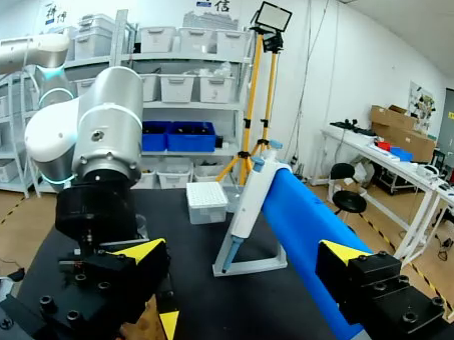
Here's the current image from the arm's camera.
**Question:** For my lab report, what is the width of the white tip box? [centimetres] Leave out the unit.
**Answer:** 10.8

**Question:** Distance of the blue pipette @ column 256, row 197 relative to the white tip box @ column 207, row 201? [centimetres] Leave out the unit.
**Answer:** 30.5

**Question:** depth of the blue pipette
[centimetres] Leave out the unit.
**Answer:** 28.0

